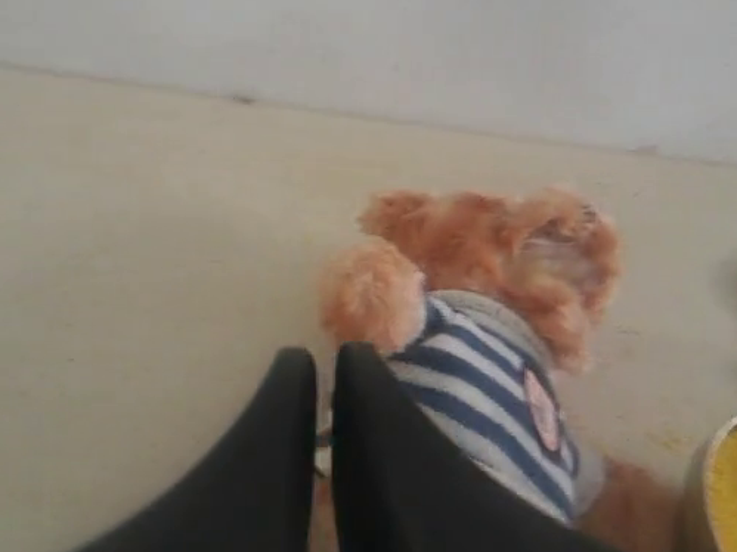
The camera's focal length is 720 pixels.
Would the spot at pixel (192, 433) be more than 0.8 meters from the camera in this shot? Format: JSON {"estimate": false}
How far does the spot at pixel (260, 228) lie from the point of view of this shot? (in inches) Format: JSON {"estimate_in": 18.0}
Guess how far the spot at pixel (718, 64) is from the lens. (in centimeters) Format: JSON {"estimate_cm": 53.9}
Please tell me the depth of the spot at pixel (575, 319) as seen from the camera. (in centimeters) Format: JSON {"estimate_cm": 32.3}
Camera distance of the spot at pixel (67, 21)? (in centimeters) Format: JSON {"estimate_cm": 48.5}
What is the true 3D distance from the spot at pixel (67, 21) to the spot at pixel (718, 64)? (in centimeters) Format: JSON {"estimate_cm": 46.3}
